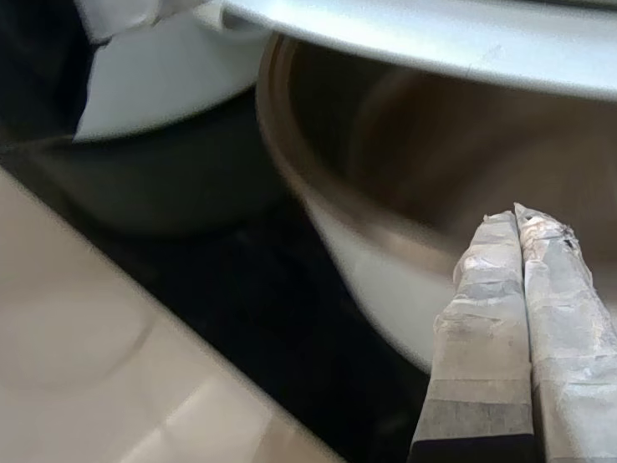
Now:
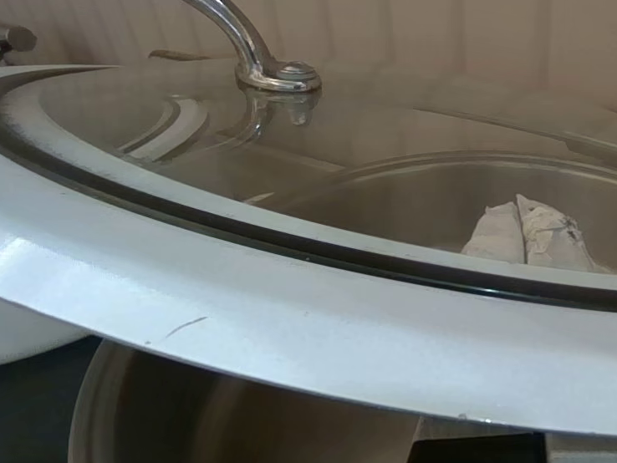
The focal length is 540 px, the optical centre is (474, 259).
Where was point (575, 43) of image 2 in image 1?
out of view
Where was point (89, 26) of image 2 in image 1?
out of view
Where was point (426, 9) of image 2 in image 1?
out of view
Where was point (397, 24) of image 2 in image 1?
out of view
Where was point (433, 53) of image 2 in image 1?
out of view
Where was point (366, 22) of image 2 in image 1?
out of view
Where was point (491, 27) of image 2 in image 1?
out of view
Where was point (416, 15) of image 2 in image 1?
out of view
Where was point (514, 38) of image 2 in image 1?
out of view
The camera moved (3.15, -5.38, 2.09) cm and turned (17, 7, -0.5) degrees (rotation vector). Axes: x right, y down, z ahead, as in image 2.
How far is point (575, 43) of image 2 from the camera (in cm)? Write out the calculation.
In image 1: out of view, so can't triangulate
Depth ≈ 39.4 cm
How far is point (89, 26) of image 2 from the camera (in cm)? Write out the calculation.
In image 1: out of view, so can't triangulate
Depth ≈ 77.0 cm
